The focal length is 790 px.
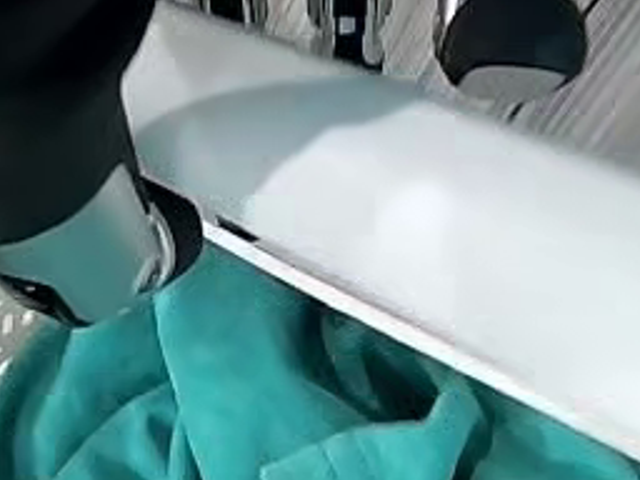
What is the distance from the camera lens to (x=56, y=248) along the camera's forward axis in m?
0.098

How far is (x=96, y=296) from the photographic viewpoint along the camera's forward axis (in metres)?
0.111

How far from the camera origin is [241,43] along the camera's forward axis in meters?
0.136

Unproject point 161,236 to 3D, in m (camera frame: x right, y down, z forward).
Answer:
(-0.025, -0.001, 0.121)

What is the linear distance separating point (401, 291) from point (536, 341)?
20mm

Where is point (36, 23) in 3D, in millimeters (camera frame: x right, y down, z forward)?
(-24, -18, 65)

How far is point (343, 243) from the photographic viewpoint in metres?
0.121

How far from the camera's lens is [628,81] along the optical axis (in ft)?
3.046

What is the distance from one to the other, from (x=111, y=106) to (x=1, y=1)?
0.026 meters

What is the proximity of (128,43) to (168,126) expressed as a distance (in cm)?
4.9

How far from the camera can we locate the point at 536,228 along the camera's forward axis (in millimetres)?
110

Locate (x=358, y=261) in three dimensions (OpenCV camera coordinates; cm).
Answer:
(0.6, 0.3, 12.1)

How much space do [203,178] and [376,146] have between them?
29mm

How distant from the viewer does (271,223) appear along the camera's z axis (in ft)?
0.416

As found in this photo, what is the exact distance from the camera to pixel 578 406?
0.116 m

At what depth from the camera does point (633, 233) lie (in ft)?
0.350
